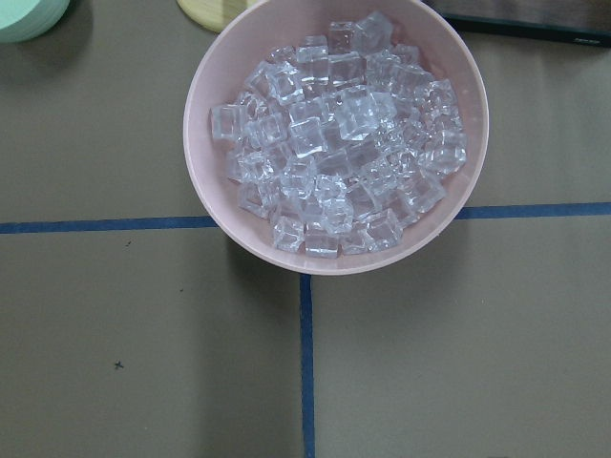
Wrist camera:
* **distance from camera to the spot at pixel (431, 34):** 12 in
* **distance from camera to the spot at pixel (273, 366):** 15 in
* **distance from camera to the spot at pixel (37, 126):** 16 in
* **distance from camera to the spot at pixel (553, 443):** 14 in
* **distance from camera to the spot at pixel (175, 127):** 16 in
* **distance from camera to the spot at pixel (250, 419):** 15 in
